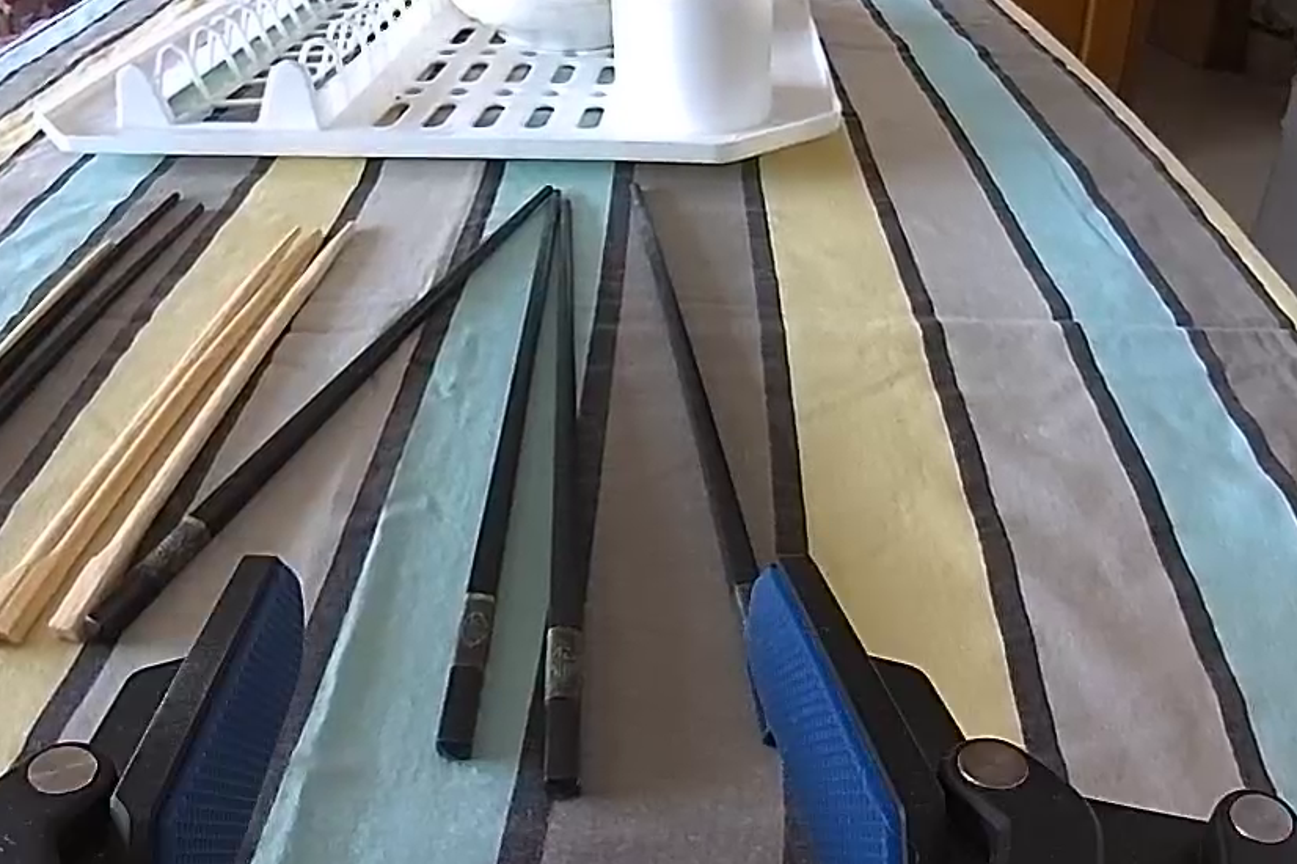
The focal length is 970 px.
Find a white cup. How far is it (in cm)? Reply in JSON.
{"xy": [688, 21], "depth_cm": 35.9}
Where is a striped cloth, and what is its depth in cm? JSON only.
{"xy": [1081, 468], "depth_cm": 23.2}
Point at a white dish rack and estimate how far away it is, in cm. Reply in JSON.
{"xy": [391, 63], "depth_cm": 49.3}
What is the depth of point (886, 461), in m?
0.24
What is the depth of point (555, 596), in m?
0.21
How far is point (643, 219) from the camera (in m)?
0.35
